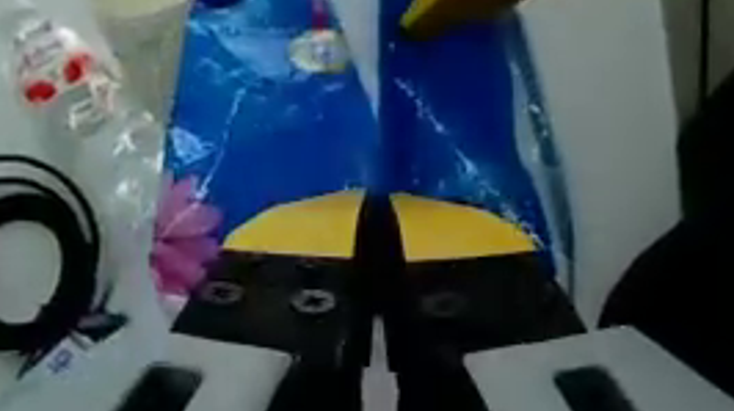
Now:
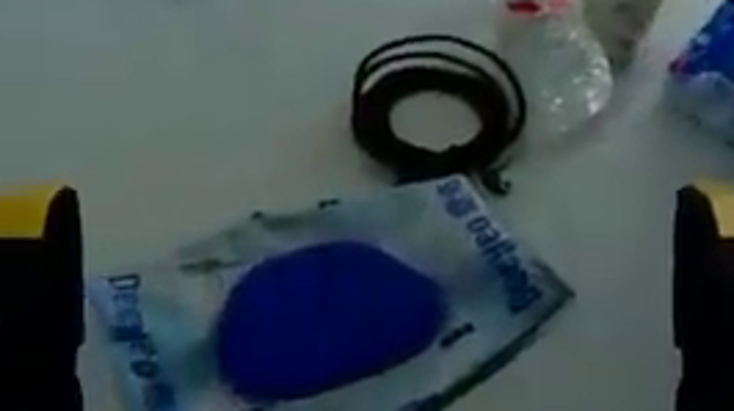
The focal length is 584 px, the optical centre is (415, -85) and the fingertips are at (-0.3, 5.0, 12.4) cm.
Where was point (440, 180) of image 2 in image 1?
[51, 355]
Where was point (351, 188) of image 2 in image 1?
out of view
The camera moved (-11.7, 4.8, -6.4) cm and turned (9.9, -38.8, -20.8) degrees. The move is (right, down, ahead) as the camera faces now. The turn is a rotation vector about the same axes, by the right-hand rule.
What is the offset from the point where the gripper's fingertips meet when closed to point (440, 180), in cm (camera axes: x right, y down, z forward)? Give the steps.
Same point in image 1: (51, 355)
Lens distortion: too large to triangulate
Estimated depth ~ 31.1 cm
Right of the camera ~ 1.4 cm
Down from the camera ~ 15.2 cm
Offset = (right, down, depth) - fingertips = (1.4, 15.2, 31.1) - (-0.3, 5.0, 12.4) = (1.7, 10.2, 18.7) cm
Would closing now pinch that exact spot? no
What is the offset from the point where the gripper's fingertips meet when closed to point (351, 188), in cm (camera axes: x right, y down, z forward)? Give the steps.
Same point in image 1: out of view, so can't triangulate
Estimated depth ~ 32.2 cm
Right of the camera ~ -3.8 cm
Down from the camera ~ 16.4 cm
Offset = (right, down, depth) - fingertips = (-3.8, 16.4, 32.2) - (-0.3, 5.0, 12.4) = (-3.5, 11.4, 19.8) cm
Would closing now pinch that exact spot? no
